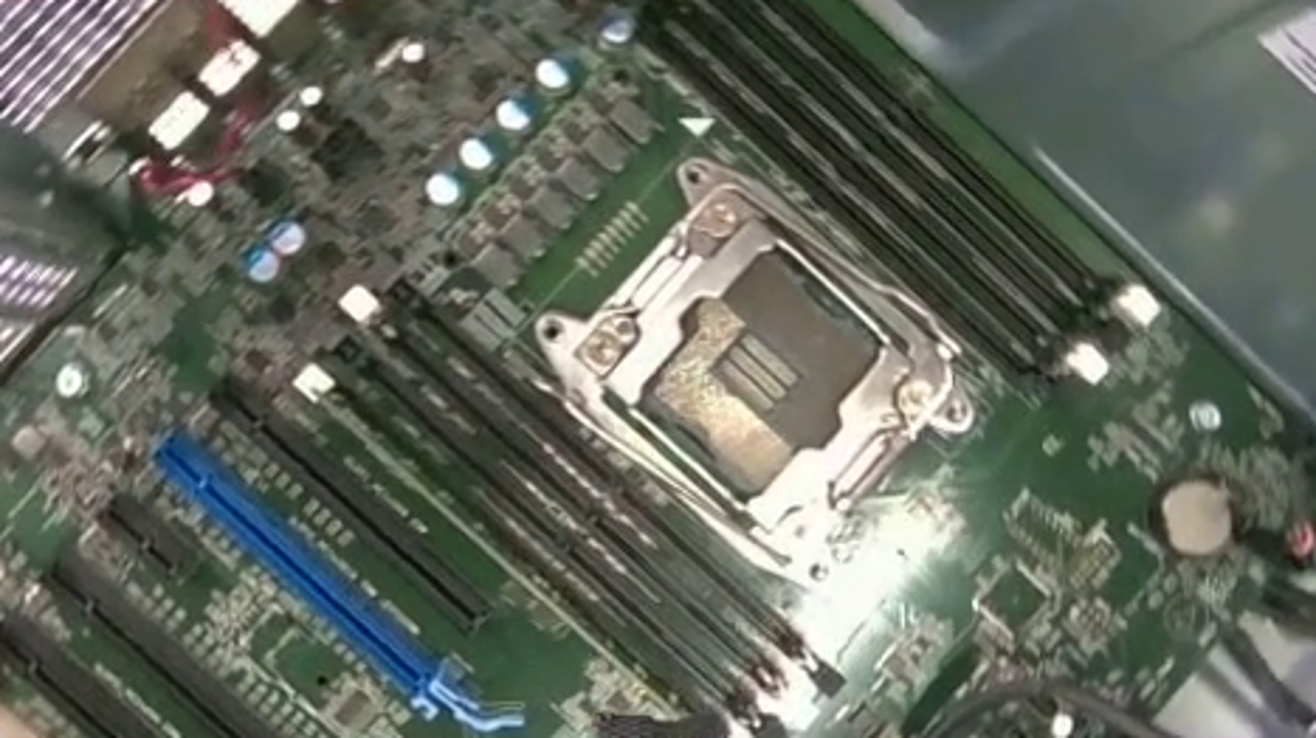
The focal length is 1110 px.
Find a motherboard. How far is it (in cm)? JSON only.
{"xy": [607, 350], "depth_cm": 28.8}
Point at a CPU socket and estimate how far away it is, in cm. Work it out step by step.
Location: (753, 370)
Edge pixels: (643, 259), (878, 481)
Apparent span = sqrt((878 - 643)**2 + (481 - 259)**2) = 323 px
Actual span ~ 8.6 cm
Depth = focal length * actual span / apparent span = 1110 * 8.6 / 323 = 29.6 cm
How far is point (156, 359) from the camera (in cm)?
28.7
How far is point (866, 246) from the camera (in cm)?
29.8
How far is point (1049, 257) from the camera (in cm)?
29.7
